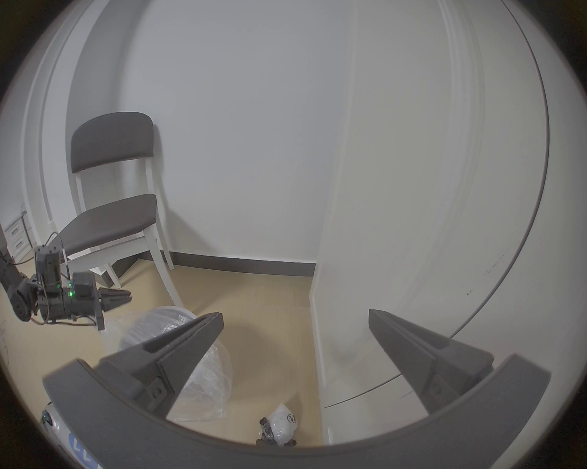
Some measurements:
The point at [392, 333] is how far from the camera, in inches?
About 2.5 inches

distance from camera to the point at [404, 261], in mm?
About 131 millimetres

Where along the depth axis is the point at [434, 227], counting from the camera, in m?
About 0.098 metres

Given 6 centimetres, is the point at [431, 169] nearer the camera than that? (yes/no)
No

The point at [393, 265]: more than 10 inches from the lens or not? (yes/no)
No

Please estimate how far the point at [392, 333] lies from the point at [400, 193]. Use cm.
About 13.5 centimetres

